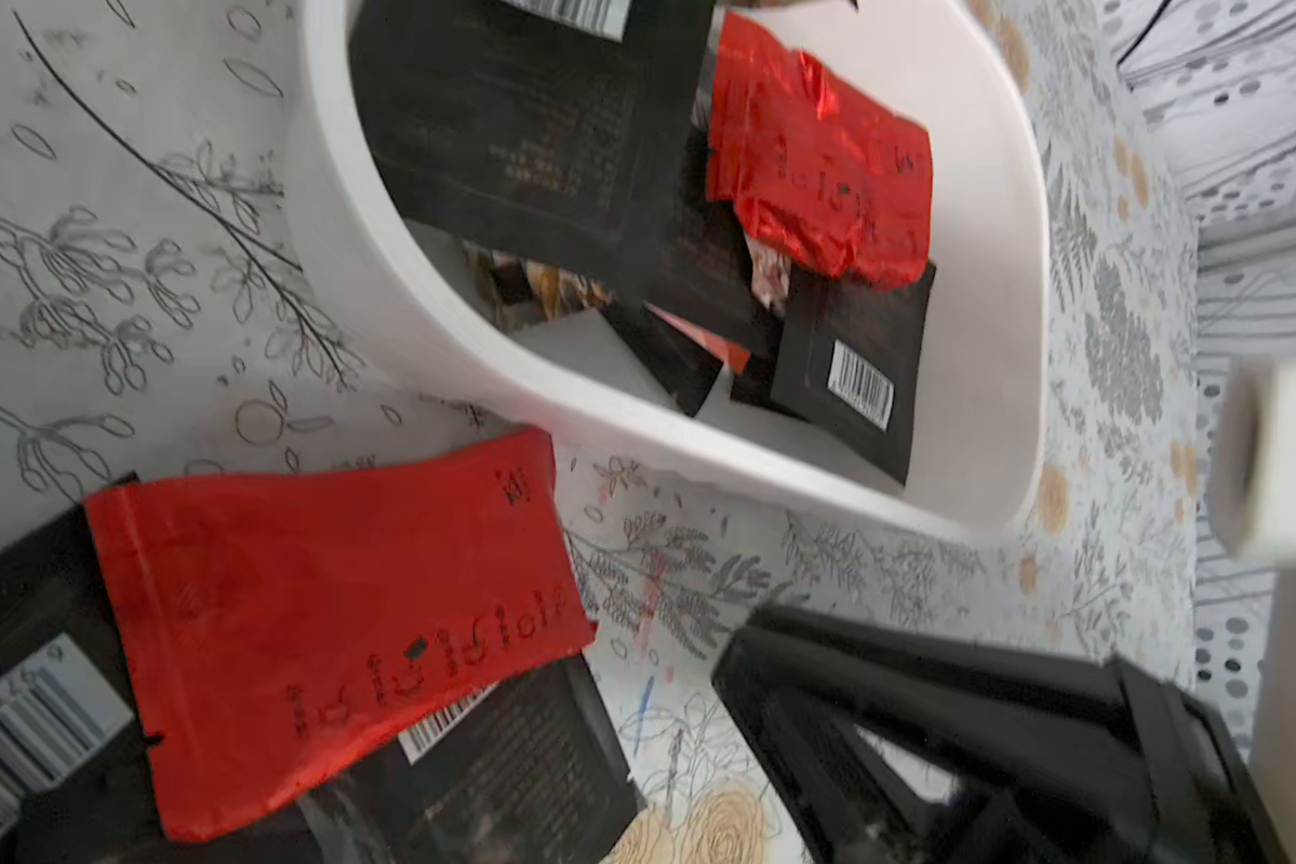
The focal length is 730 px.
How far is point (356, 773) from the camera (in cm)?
14.1
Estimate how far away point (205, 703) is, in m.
0.118
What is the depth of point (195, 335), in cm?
14.6
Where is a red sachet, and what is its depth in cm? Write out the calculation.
Location: (329, 601)
Edge pixels: (130, 671), (570, 565)
Apparent size = √((570 - 130)² + (671 - 565)²) = 453 px
True size ≈ 8.8 cm
Depth = focal length · true size / apparent size = 730 · 8.8 / 453 = 14.2 cm
